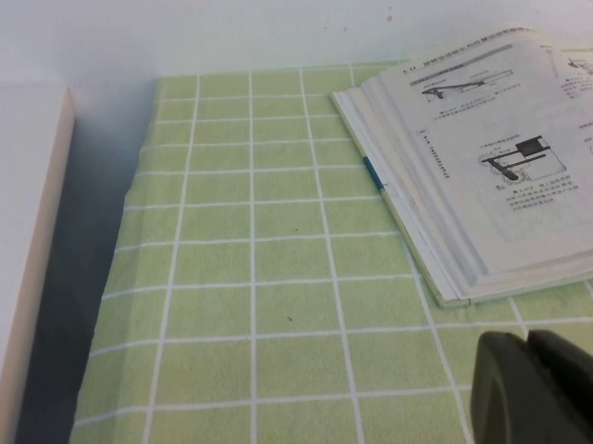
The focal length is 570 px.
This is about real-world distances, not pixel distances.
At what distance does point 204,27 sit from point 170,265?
0.286m

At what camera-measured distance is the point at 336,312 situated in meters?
0.326

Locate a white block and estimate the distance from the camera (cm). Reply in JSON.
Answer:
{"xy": [27, 231], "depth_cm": 39.2}

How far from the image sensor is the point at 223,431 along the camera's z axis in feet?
0.880

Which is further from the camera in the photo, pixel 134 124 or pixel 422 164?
pixel 134 124

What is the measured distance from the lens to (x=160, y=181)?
1.412ft

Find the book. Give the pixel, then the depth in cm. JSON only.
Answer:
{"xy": [488, 163], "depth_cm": 41.2}

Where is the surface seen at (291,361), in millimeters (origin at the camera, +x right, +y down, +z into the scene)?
(-3, 73, 299)

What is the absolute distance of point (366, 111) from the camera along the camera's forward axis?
1.660ft

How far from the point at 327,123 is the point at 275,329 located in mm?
236

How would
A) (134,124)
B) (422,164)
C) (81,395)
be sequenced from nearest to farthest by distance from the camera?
(81,395) → (422,164) → (134,124)

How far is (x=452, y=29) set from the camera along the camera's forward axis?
0.585 m

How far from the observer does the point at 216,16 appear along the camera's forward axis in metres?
0.545

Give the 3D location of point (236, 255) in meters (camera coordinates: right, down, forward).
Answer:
(-0.038, 0.022, 0.365)

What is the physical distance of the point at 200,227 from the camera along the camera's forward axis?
38.7cm

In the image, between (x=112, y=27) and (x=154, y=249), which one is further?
(x=112, y=27)

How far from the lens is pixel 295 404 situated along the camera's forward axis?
27.9 centimetres

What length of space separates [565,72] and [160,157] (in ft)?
1.080

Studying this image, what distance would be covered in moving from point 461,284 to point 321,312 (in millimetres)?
85
